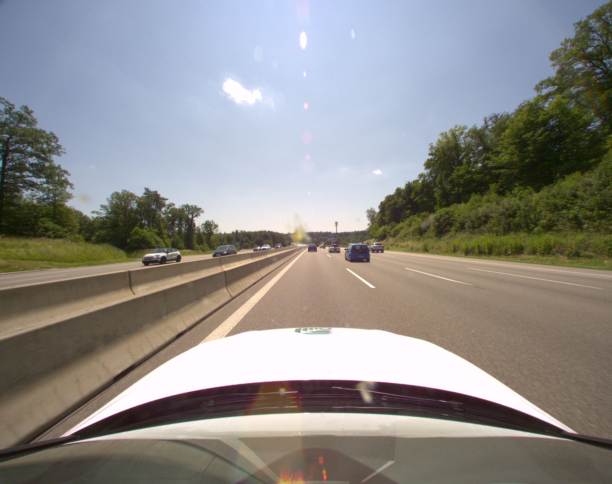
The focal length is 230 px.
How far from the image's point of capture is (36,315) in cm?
394

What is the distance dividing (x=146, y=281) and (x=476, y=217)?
116 feet

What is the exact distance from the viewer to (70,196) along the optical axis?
42.2 m

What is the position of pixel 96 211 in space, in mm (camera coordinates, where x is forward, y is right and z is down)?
(73904, -69047, -9165)

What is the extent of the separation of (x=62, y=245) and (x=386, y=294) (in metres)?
41.7

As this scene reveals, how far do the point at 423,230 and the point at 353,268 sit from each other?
3633cm

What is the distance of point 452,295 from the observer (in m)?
6.44

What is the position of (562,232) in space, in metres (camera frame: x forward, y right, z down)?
(19.30, 21.22, -0.70)

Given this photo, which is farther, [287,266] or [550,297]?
[287,266]

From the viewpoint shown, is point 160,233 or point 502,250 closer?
point 502,250

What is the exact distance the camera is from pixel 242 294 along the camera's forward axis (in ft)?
22.4

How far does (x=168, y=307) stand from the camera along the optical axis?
3.81 metres

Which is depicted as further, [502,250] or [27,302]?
[502,250]

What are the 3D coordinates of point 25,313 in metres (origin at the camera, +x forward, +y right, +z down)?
(3.83, -4.75, 1.21)

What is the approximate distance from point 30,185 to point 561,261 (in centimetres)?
6385

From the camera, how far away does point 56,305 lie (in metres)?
4.27

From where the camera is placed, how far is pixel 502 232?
81.3 ft

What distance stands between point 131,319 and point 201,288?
1.86 m

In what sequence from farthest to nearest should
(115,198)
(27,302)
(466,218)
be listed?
(115,198) → (466,218) → (27,302)

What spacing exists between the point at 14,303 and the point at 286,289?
18.4 feet

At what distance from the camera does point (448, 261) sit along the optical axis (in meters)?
18.1

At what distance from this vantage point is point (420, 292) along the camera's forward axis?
6.90 m

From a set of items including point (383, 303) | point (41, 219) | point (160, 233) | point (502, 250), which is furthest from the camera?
point (160, 233)
